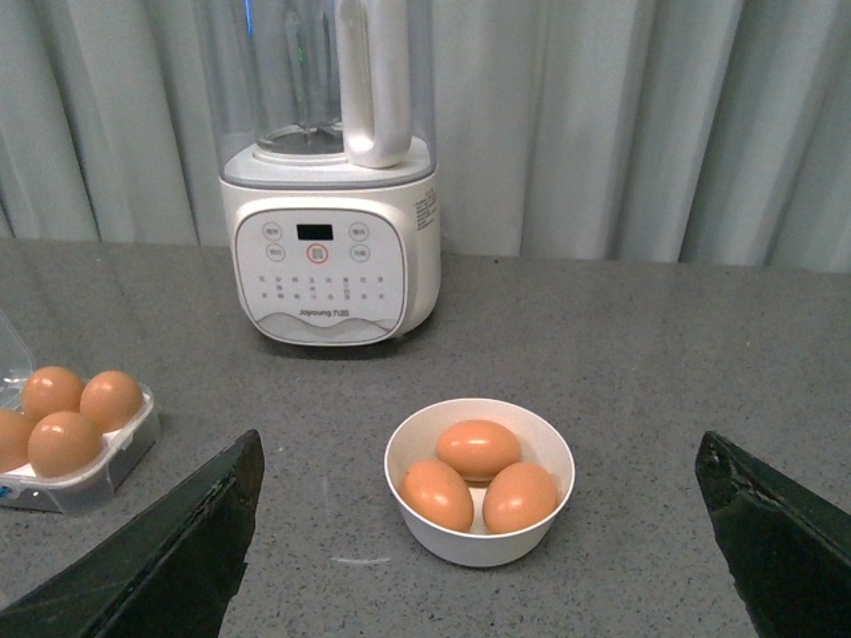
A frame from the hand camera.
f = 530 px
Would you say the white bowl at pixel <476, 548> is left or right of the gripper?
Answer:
Right
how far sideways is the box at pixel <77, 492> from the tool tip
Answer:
Left 240 mm
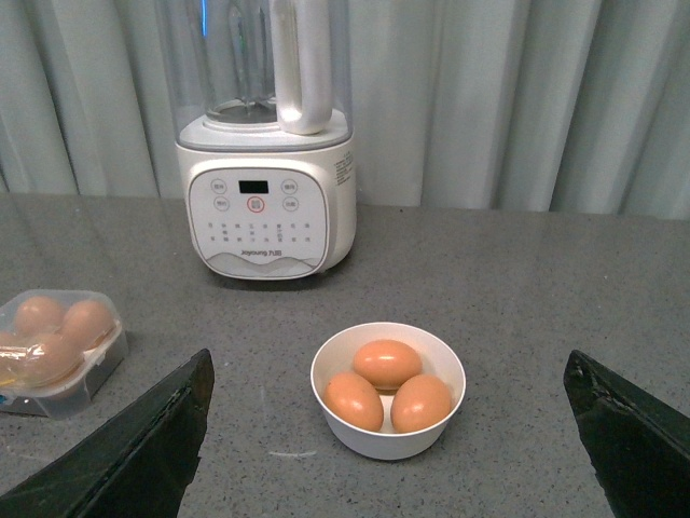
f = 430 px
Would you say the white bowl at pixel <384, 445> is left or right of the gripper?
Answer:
Right
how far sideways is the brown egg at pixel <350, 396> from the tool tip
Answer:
Left 5 mm
